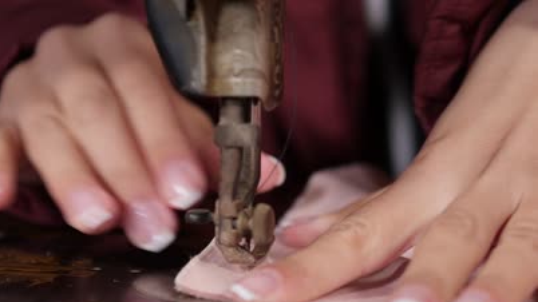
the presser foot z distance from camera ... 37 cm
